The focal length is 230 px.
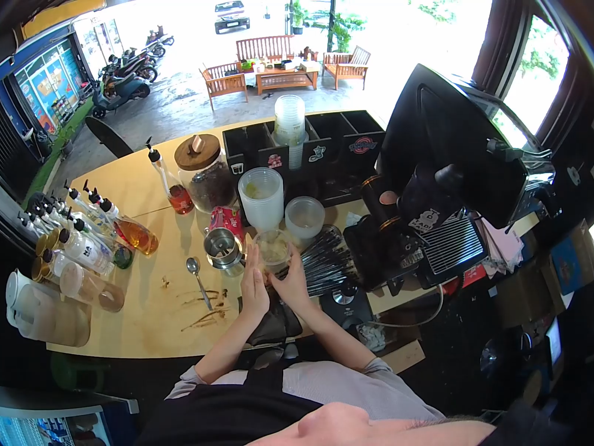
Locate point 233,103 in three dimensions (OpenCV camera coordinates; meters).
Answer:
(-1.013, -1.973, 3.295)

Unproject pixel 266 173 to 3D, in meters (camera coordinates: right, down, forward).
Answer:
(-0.061, -0.103, 0.460)

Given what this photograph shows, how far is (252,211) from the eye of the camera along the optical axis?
505 mm

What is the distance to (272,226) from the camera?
1.833ft

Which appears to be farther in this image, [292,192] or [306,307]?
[292,192]

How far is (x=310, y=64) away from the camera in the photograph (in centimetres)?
301.4

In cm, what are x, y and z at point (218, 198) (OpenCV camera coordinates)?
(-22.6, -7.2, 63.3)

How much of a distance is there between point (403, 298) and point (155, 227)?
78.4 centimetres

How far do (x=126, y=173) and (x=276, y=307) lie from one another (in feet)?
2.827

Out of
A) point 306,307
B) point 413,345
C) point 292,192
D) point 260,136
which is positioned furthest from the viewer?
point 413,345

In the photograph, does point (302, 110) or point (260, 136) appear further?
point (260, 136)

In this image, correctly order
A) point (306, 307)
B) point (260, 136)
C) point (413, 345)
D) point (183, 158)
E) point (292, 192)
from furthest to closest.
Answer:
point (413, 345) → point (292, 192) → point (260, 136) → point (183, 158) → point (306, 307)

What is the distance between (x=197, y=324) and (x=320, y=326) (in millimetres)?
315

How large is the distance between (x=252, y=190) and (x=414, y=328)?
1240 mm

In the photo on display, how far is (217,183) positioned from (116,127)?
4565mm

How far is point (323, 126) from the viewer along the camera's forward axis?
23.77 inches

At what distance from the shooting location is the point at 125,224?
482 millimetres

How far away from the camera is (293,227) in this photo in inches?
21.14

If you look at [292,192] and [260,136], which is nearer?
[260,136]

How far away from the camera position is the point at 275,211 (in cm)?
51.5

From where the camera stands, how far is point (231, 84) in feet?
9.778

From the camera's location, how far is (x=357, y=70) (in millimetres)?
3440

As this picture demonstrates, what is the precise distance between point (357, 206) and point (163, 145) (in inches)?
30.43
